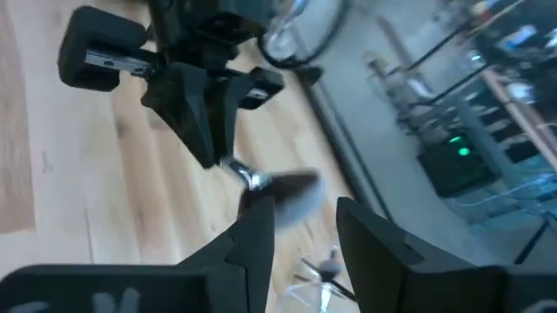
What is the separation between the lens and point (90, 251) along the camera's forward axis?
291 mm

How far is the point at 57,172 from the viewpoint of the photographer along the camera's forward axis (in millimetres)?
309

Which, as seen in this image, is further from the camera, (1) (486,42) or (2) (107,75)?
(1) (486,42)

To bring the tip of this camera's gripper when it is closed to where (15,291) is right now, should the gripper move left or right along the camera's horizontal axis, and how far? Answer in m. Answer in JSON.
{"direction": "left", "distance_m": 0.044}

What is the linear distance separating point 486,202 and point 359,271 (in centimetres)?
319.1

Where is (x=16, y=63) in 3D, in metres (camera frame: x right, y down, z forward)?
(-0.319, -0.114, 0.341)

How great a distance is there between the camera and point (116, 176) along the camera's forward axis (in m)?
0.341

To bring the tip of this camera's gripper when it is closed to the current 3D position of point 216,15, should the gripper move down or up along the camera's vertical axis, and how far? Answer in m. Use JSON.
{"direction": "up", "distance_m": 0.117}

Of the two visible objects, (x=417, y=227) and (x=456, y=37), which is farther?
(x=456, y=37)

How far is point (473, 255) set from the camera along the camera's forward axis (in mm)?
2439

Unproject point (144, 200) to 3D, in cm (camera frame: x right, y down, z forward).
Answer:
(-16.6, 5.3, 34.6)

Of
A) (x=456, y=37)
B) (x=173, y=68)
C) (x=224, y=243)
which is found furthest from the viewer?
(x=456, y=37)

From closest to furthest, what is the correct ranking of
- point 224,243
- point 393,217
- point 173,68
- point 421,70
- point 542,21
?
point 224,243 < point 173,68 < point 393,217 < point 542,21 < point 421,70

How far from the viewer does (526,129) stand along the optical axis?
225.3 cm

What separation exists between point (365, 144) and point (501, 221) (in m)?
1.538

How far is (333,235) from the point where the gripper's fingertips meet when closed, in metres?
0.409

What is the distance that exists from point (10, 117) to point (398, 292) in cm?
41.4

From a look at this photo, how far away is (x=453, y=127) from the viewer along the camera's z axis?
9.025ft

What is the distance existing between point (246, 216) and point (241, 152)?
388 millimetres

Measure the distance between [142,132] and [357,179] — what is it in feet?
1.335

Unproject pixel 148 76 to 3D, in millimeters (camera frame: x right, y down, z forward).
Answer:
(-99, -62, 212)

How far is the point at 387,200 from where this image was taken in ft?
7.047

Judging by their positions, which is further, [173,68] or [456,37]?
[456,37]

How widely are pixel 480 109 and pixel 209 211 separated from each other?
2970 mm

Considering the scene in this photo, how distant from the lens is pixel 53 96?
345 mm

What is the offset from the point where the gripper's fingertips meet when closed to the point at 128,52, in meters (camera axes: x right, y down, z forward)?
(-0.114, -0.091, 0.083)

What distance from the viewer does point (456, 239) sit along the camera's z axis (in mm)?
2417
